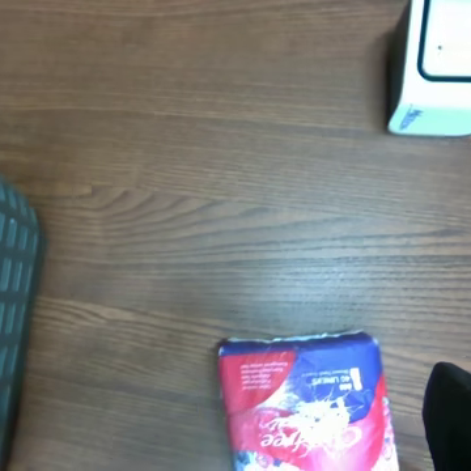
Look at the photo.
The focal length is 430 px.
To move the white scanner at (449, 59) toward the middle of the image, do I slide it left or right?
left
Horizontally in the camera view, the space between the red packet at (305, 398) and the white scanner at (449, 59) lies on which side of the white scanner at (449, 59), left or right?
left
